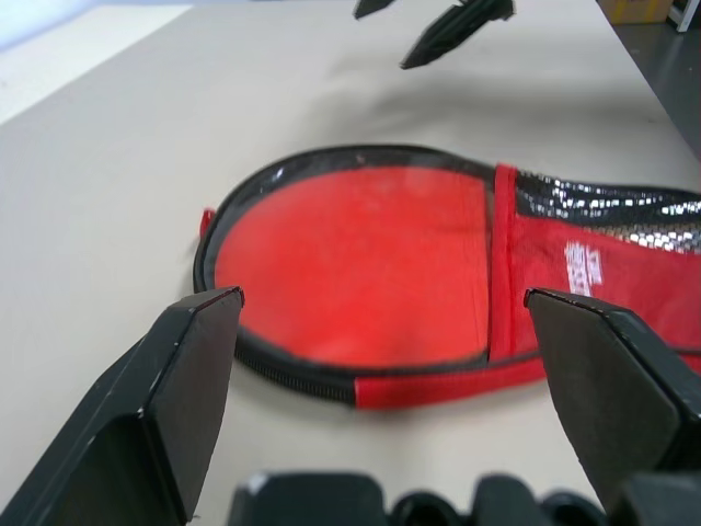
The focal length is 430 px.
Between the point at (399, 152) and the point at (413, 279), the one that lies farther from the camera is the point at (399, 152).
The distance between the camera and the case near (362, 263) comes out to 22.8 cm.
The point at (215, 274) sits 22.2 cm from the camera.
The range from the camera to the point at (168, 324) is 7.3 cm.
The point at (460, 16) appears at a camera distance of 28.5 cm.
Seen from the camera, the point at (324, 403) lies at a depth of 17.9 cm.
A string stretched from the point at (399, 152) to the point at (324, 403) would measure 17.9 cm.
